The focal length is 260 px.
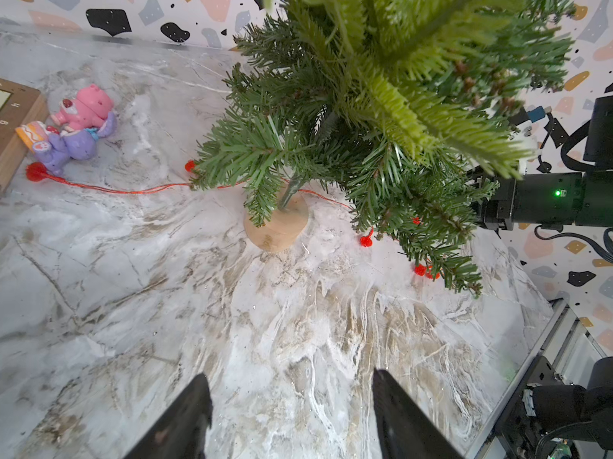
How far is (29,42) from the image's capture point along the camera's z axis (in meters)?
0.33

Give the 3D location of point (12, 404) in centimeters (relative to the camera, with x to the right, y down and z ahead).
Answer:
(-22.3, 12.4, 18.0)

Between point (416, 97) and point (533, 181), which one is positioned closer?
point (416, 97)

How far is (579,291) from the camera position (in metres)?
0.58

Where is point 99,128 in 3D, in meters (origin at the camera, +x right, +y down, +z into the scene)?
(-0.251, -0.114, 0.304)

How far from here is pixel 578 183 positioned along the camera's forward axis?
0.929 feet

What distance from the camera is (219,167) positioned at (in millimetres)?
171

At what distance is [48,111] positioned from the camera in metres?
0.30

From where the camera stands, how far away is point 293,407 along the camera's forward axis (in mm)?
262

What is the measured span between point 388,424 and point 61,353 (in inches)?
10.64

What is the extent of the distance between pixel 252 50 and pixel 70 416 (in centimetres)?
32.0

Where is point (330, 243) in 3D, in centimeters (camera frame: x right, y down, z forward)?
(3.5, 2.1, 38.9)

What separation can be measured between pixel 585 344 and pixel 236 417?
28.12 inches

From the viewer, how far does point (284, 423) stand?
0.25 meters

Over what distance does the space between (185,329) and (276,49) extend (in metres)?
0.26

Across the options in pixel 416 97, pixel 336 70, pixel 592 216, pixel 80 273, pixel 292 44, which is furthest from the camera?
pixel 592 216

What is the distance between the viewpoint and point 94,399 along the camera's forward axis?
20.0 cm

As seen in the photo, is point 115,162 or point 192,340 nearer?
point 192,340

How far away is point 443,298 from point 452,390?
0.424 ft

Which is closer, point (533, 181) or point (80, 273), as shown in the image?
point (80, 273)

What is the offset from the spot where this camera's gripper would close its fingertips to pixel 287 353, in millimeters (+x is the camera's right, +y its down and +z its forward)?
(-17, 77, 192)

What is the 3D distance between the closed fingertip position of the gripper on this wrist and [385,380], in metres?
0.03

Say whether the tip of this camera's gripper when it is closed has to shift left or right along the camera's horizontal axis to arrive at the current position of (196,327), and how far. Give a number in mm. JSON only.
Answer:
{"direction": "left", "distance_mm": 110}

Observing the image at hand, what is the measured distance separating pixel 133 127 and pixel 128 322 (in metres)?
0.24

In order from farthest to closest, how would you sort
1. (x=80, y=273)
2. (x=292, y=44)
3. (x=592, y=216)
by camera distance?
(x=592, y=216) → (x=80, y=273) → (x=292, y=44)

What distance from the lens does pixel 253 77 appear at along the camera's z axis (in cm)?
21.4

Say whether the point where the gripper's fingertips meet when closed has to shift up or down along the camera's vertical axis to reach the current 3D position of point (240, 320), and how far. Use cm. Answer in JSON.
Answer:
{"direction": "down", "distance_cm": 4.2}
